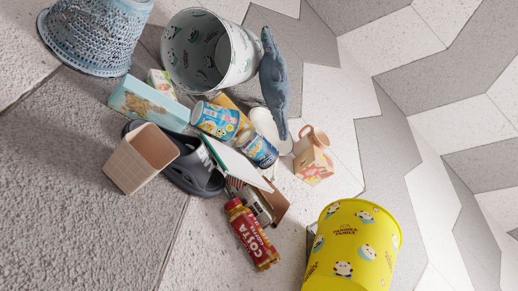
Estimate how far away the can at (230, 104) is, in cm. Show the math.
Edge pixels: (216, 94), (244, 129)
True size ≈ 13.2 cm
Apparent size = √((244 - 216)² + (129 - 94)²) = 45 px
Focal length ≈ 370 px
Depth = focal length · true size / apparent size = 370 · 13.2 / 45 = 108.5 cm
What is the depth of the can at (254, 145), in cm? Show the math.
Edge pixels: (240, 132), (273, 164)
True size ≈ 13.0 cm
Apparent size = √((273 - 240)² + (164 - 132)²) = 46 px
Depth = focal length · true size / apparent size = 370 · 13.0 / 46 = 104.6 cm
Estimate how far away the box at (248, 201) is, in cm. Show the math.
Edge pixels: (226, 175), (273, 221)
True size ≈ 16.0 cm
Apparent size = √((273 - 226)² + (221 - 175)²) = 66 px
Depth = focal length · true size / apparent size = 370 · 16.0 / 66 = 89.7 cm
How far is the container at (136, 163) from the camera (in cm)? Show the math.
Edge pixels: (112, 181), (164, 134)
True size ≈ 13.8 cm
Apparent size = √((164 - 112)² + (181 - 134)²) = 70 px
Depth = focal length · true size / apparent size = 370 · 13.8 / 70 = 72.9 cm
